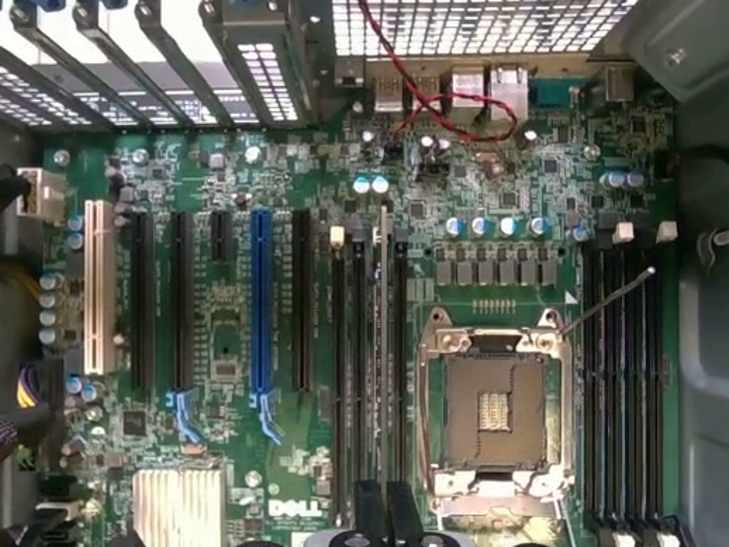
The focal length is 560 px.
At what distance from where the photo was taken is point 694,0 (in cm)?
18.7

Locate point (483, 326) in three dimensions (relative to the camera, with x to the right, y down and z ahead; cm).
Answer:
(5.9, 2.7, 27.9)

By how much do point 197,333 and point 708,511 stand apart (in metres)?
0.257

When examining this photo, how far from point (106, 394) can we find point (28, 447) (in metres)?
0.049

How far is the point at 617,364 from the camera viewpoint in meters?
0.276

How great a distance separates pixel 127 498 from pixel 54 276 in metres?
0.120

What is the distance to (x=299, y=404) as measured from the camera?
0.914 feet

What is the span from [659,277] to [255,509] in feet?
0.767

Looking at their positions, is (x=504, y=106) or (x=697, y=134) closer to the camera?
(x=504, y=106)

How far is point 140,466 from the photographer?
10.89 inches

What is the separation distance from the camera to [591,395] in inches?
10.88

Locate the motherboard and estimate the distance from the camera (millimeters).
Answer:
[228, 346], 279 millimeters

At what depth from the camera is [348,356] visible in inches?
10.91

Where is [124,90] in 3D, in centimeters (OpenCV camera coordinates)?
(-10.2, -7.8, 23.2)

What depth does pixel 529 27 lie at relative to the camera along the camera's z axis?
0.223 metres

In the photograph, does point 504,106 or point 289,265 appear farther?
point 289,265

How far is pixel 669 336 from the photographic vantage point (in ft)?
0.917

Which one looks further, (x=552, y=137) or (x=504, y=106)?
(x=552, y=137)
